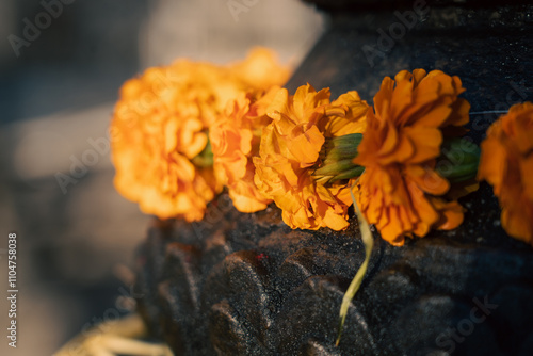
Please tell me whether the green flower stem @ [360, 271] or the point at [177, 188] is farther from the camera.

The point at [177, 188]

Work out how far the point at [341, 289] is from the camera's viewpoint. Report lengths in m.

Approx. 0.221 m

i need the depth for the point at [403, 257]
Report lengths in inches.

Approx. 8.7 in

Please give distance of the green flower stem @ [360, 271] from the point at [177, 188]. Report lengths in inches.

Approx. 4.2 in

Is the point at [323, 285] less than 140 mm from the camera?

No

